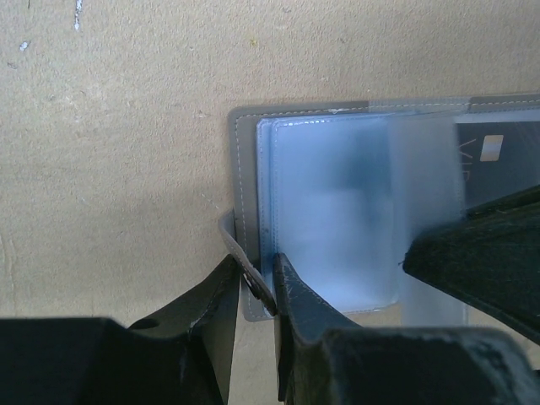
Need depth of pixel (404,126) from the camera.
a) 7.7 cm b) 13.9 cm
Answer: b
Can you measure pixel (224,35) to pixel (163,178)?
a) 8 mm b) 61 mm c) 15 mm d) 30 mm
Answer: b
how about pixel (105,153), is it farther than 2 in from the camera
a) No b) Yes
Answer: b
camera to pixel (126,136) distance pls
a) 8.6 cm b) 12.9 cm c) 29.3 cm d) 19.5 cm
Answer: b
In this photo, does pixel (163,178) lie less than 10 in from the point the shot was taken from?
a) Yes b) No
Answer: a
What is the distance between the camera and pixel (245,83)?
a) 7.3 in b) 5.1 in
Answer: b
